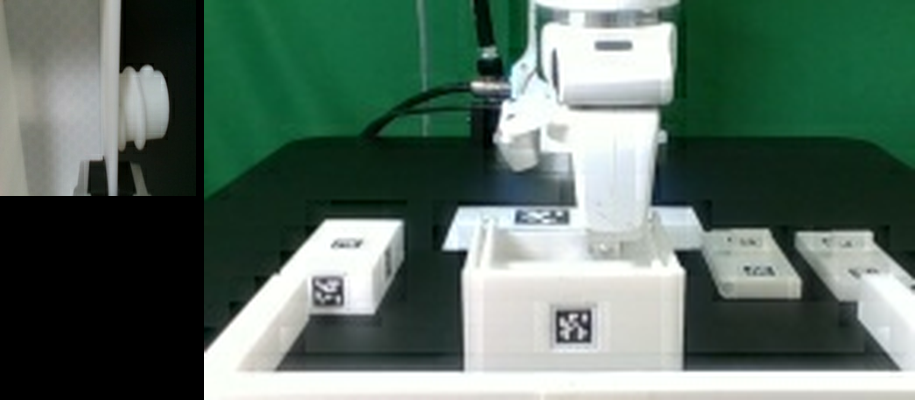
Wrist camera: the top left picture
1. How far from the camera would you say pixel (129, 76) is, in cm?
6.2 centimeters
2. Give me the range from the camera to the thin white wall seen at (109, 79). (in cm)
4.7 centimeters
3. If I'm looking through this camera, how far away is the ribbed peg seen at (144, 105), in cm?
6.8 centimeters
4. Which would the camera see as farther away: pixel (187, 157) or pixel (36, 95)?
pixel (187, 157)
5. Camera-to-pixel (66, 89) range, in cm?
9.8 centimeters
